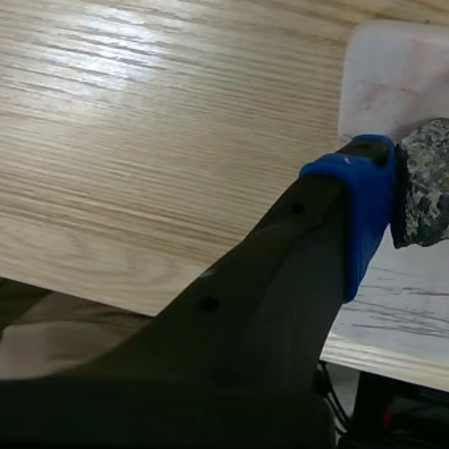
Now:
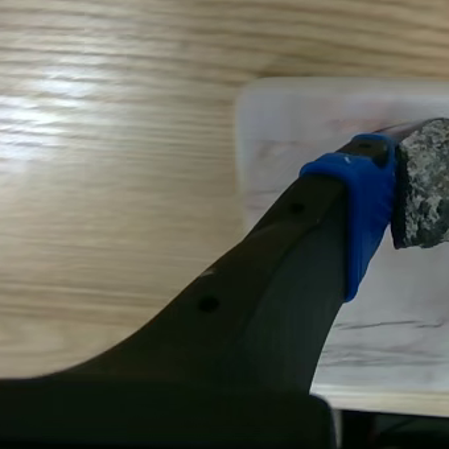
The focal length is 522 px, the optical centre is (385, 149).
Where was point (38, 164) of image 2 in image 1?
[135, 83]
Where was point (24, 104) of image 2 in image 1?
[132, 20]
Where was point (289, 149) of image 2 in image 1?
[397, 97]
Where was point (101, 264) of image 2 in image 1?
[177, 193]
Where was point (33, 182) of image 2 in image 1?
[127, 101]
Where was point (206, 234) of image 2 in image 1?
[287, 177]
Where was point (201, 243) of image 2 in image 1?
[280, 186]
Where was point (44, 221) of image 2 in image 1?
[130, 141]
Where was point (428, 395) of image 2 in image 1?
out of view
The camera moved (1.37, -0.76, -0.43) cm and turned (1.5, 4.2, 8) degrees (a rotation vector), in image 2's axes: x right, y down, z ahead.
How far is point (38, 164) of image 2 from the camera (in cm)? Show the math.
In image 1: (135, 83)
Lens distortion: small
Corrected for the turn = (135, 83) rotated by (-1.5, -4.2, -8) degrees = (81, 134)
Parallax in x = 81 - 38 = 43 px
Pixels from centre = 81 - 385 = -304 px
Depth = (focal length × move right - pixels from centre × move ahead) / parallax = (522 × 1.37 - (-304) × (-0.43)) / 43 = (715.14 - 130.72) / 43 = 584.42 / 43 = 13.6 cm
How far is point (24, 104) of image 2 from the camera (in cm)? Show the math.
In image 1: (132, 20)
Lens distortion: too large to triangulate
Depth ≈ 12.1 cm
